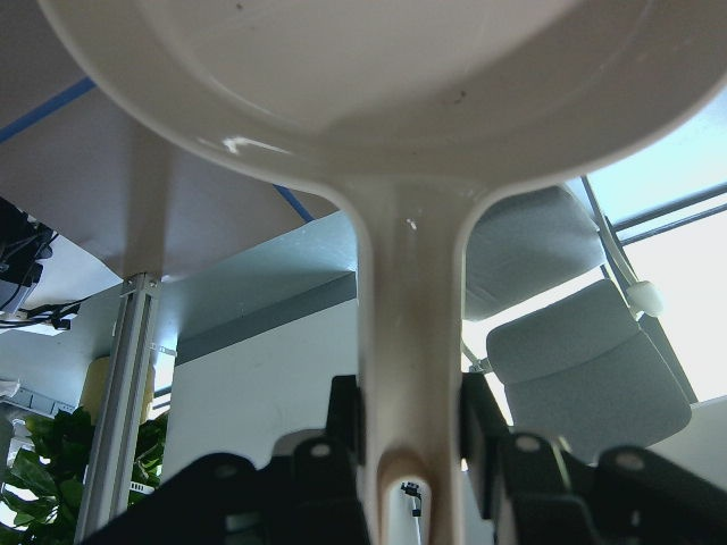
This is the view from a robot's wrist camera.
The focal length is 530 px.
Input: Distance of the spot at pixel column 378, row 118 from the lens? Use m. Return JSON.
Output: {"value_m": 0.199}
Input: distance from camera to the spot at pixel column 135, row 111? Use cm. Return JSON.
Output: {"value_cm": 14.6}
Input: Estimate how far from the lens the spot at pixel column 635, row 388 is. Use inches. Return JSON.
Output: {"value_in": 47.0}
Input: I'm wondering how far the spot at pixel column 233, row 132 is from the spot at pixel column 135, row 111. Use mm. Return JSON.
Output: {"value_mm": 35}
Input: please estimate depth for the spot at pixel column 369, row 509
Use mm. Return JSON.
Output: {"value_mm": 147}
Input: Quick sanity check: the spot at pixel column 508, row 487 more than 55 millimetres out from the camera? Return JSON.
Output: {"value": true}
